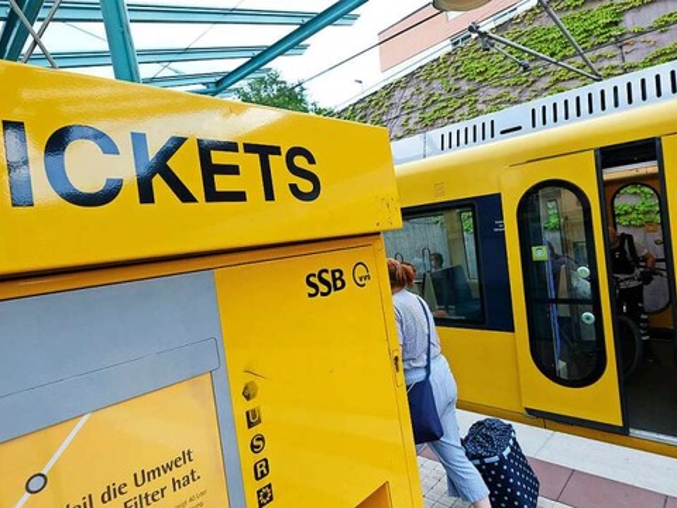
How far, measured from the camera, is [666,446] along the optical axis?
3.44 m

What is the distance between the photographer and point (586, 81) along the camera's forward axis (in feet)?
36.0

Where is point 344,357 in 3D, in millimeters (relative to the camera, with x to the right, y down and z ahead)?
(16, 275, 1263)

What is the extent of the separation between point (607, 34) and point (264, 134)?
12820 mm

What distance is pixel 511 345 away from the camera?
13.7 ft

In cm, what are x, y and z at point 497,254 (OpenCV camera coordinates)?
(140, 1, 425)

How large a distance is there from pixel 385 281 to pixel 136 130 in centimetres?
87

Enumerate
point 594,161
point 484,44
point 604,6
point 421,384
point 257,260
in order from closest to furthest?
point 257,260 → point 421,384 → point 594,161 → point 484,44 → point 604,6

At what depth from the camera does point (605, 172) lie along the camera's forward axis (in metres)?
6.68

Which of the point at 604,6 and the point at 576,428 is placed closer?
the point at 576,428

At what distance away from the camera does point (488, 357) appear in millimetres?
4347

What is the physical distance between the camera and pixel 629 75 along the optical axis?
158 inches

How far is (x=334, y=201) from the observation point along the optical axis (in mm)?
1219

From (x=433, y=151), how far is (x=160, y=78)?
4387 millimetres

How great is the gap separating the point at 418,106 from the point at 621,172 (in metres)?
9.74

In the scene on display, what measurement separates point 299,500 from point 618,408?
3.36 m

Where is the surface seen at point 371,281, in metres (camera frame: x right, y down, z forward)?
(0.10, 0.08, 1.41)

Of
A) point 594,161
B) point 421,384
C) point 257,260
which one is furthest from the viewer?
point 594,161

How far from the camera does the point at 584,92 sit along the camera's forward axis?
423cm

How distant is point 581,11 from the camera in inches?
462

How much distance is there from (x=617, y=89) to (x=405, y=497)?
3.93 metres

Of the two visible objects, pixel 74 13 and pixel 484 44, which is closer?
pixel 74 13

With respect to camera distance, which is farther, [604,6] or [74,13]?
[604,6]
